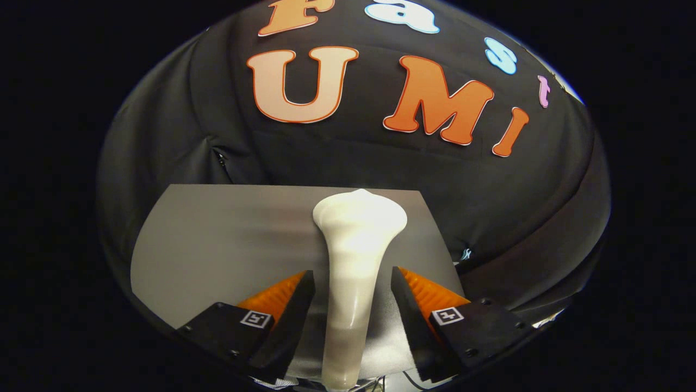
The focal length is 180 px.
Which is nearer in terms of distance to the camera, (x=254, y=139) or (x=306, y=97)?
(x=306, y=97)

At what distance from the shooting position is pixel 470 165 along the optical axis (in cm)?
60.6

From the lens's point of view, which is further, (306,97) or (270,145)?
(270,145)

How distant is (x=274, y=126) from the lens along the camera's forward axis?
564 mm

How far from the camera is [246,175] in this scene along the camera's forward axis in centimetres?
71.7

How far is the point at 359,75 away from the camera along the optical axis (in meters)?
0.422

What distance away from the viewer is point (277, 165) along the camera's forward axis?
2.346ft

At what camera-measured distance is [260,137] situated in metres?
0.599

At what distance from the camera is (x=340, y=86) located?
1.497 feet

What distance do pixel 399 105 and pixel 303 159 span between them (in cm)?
44.7

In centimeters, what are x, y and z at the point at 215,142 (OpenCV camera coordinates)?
(-58.9, -27.8, 52.9)

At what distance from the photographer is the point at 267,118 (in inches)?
21.07

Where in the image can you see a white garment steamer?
[359, 228]

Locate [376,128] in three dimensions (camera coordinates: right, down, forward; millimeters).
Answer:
(82, -289, 578)

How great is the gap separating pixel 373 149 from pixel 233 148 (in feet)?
1.988

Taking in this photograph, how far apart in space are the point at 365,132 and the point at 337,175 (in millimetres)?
245

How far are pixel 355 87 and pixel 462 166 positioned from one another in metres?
0.547
